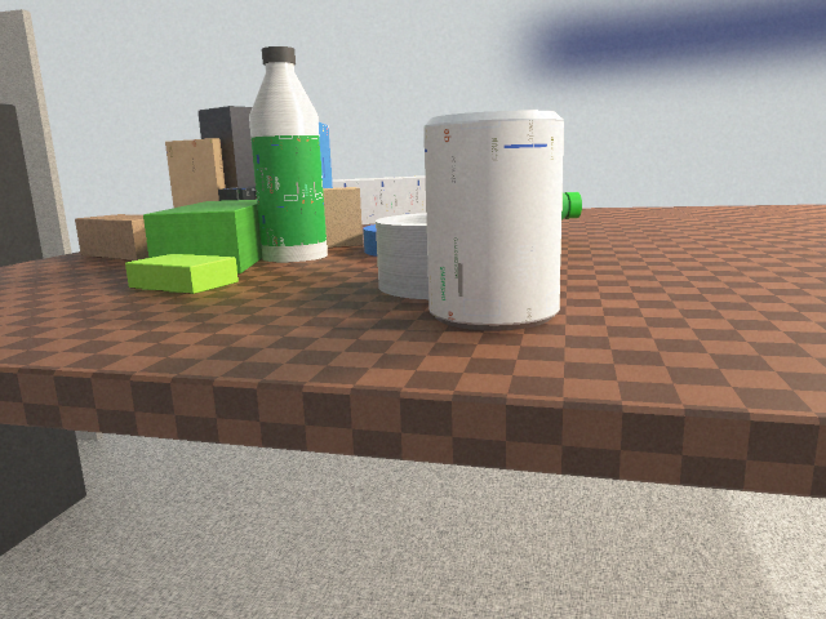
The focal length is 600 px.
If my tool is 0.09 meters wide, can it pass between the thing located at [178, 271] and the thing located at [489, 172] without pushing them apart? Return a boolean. True
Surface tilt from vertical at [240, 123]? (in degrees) 0
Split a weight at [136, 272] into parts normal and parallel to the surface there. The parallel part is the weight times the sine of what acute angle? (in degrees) 90
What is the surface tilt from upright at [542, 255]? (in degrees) 0
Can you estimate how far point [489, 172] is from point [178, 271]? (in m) 0.26
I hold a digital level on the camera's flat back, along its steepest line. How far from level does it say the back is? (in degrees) 76
